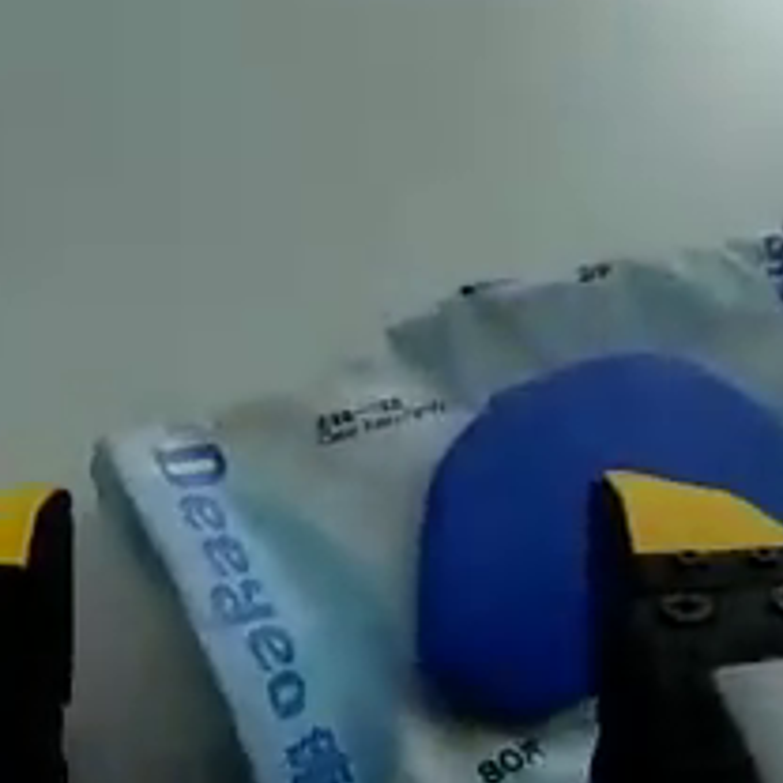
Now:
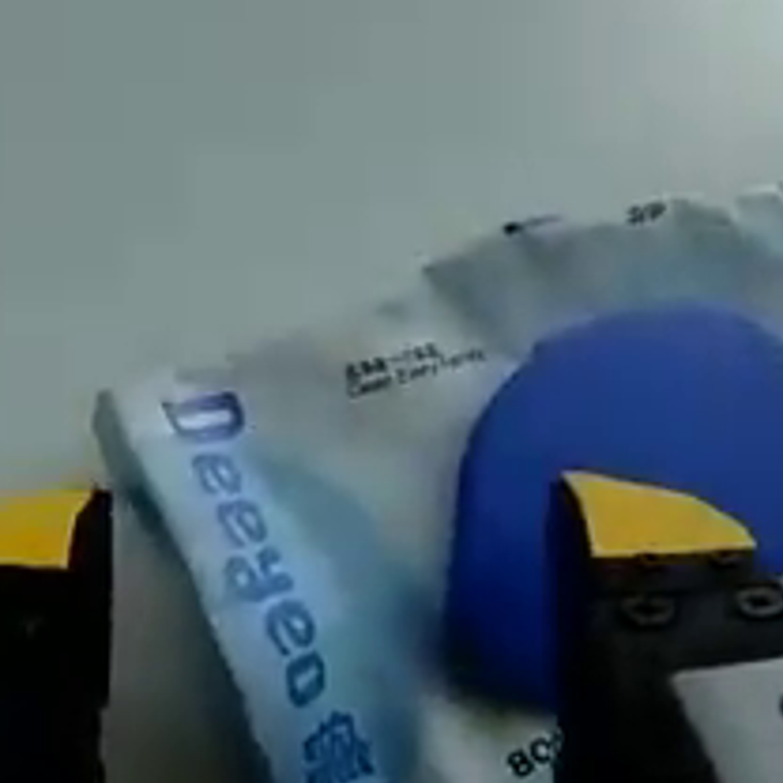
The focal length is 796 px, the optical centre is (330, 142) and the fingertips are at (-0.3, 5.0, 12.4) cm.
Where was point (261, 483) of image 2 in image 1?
[242, 521]
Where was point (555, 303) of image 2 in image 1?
[510, 357]
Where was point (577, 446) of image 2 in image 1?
[538, 484]
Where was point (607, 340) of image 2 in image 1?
[560, 390]
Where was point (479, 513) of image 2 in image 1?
[446, 546]
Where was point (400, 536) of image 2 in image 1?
[370, 568]
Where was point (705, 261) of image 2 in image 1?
[652, 313]
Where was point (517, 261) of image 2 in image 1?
[473, 320]
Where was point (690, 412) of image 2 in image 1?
[639, 451]
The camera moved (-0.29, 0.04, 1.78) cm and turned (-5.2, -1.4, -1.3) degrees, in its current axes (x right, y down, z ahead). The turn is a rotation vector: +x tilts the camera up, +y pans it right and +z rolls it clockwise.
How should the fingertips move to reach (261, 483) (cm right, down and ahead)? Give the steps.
In image 1: (242, 521)
Lens distortion: too large to triangulate
Depth by eye ≈ 12.7 cm
Right of the camera ≈ -1.2 cm
Down from the camera ≈ 5.8 cm
From the fingertips = (right, down, depth) - fingertips = (-1.2, 5.8, 12.7) - (-0.3, 5.0, 12.4) = (-0.9, 0.8, 0.3) cm
If I closed now, would that point be between the fingertips? yes
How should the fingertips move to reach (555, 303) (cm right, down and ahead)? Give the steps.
In image 1: (510, 357)
Lens distortion: too large to triangulate
Depth by eye ≈ 16.6 cm
Right of the camera ≈ 4.9 cm
Down from the camera ≈ 3.5 cm
From the fingertips = (right, down, depth) - fingertips = (4.9, 3.5, 16.6) - (-0.3, 5.0, 12.4) = (5.2, -1.5, 4.2) cm
If I closed now, would that point be between the fingertips? no
